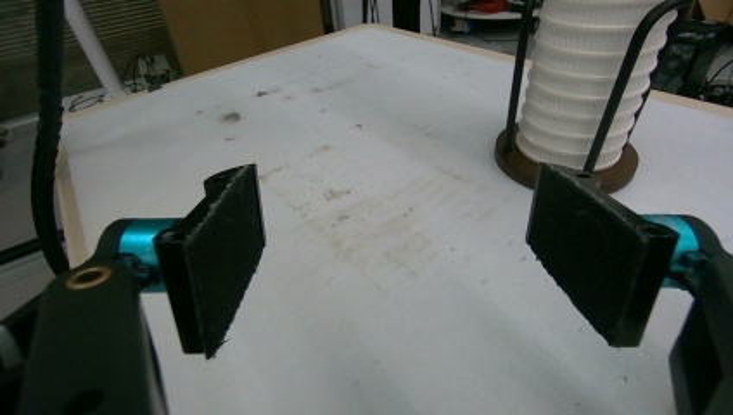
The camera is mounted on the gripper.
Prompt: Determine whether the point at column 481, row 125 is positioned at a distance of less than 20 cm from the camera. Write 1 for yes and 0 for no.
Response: 0

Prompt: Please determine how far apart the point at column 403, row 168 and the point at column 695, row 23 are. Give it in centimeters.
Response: 181

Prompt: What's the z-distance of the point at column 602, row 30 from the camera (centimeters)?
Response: 22

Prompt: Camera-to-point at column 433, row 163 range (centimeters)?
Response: 33

